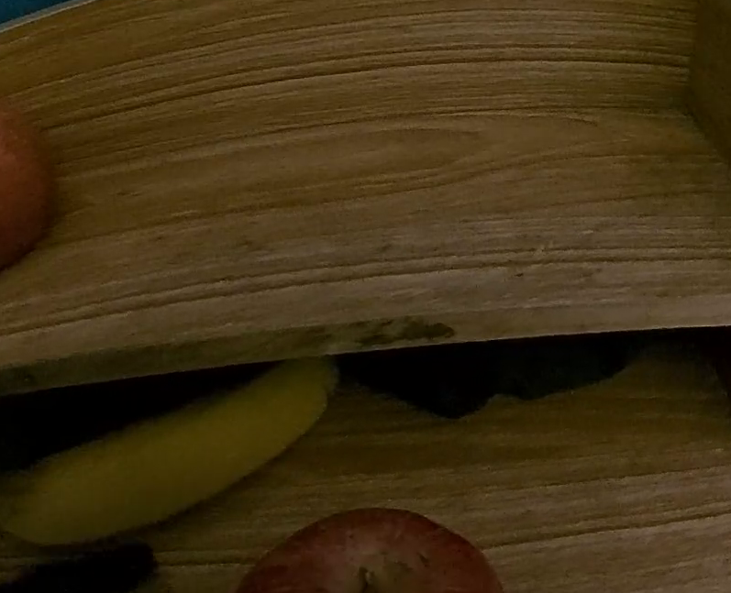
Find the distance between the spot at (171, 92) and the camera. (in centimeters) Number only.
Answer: 22.9
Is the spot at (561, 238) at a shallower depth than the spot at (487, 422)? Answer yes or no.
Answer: Yes
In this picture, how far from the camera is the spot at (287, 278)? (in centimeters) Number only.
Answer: 18.1
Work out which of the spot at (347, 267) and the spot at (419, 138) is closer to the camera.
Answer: spot at (347, 267)
